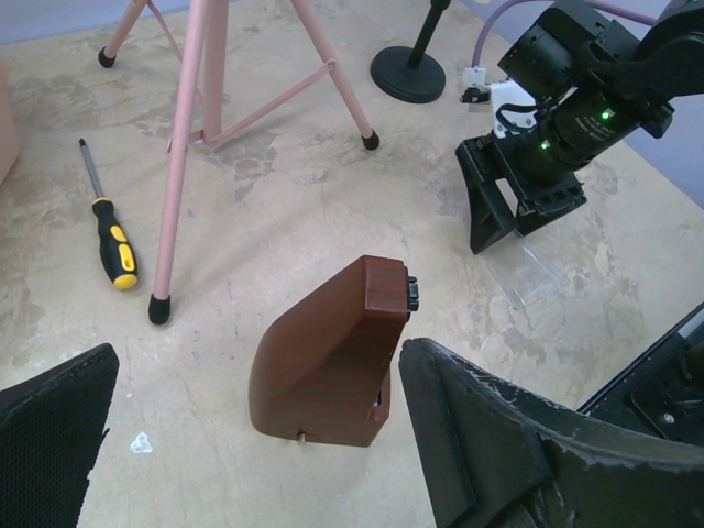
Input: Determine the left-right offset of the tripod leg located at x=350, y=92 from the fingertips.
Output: 7.2 cm right
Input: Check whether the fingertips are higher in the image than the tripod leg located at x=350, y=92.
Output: no
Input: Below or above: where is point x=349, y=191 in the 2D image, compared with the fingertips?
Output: above
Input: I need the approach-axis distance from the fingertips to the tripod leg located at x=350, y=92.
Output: 39.7 cm
